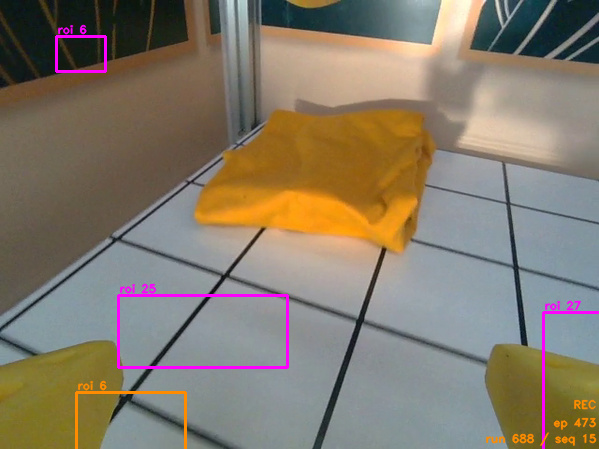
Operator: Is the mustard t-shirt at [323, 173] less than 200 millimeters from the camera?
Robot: No
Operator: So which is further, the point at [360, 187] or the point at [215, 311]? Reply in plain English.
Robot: When the point at [360, 187] and the point at [215, 311] are compared by camera distance, the farther is the point at [360, 187].
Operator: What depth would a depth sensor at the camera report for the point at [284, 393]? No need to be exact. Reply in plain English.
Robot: Judging by eye, the point at [284, 393] is 197 millimeters from the camera.
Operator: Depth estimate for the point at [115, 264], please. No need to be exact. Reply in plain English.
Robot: Judging by eye, the point at [115, 264] is 274 millimeters from the camera.
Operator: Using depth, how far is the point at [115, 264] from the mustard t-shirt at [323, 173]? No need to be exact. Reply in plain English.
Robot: The distance of the point at [115, 264] from the mustard t-shirt at [323, 173] is about 179 millimeters.
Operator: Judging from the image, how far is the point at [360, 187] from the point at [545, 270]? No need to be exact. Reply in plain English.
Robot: The actual distance between the point at [360, 187] and the point at [545, 270] is close to 157 millimeters.
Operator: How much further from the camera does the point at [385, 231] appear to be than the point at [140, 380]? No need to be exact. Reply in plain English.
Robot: The offset in depth of the point at [385, 231] relative to the point at [140, 380] is 68 millimeters.
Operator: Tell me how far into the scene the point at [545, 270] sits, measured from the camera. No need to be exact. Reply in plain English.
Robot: Along the camera's viewing axis, the point at [545, 270] is 285 millimeters out.
